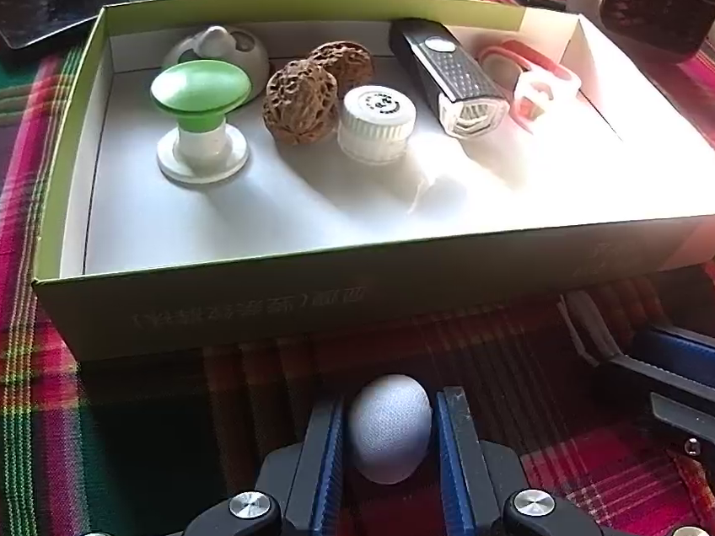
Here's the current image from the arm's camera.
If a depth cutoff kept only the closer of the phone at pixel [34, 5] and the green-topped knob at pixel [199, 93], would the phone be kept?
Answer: no
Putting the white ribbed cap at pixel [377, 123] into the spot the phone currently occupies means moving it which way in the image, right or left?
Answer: left
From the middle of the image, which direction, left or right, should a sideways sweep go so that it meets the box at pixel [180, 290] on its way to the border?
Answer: left
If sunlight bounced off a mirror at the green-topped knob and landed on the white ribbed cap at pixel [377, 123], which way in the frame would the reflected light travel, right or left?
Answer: right
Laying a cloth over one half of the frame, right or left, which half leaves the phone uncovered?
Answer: right
